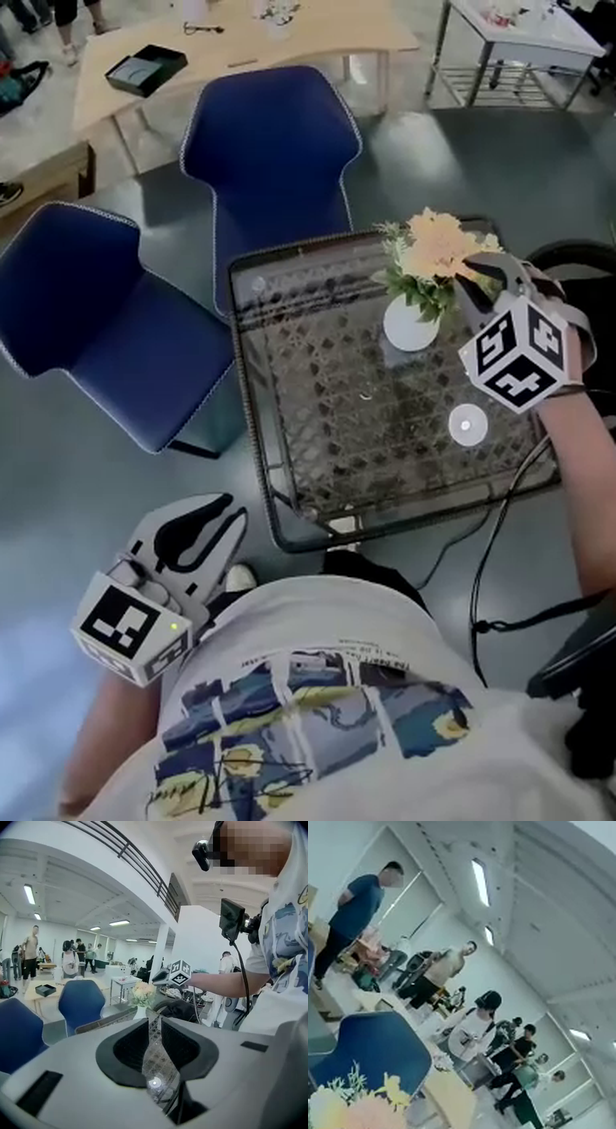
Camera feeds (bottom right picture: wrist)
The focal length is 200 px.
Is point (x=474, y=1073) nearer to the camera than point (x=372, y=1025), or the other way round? Point (x=372, y=1025).
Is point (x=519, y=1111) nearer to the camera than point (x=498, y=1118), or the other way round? Point (x=498, y=1118).
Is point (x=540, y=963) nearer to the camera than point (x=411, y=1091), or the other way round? Point (x=411, y=1091).
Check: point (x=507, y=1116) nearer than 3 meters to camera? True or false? False.
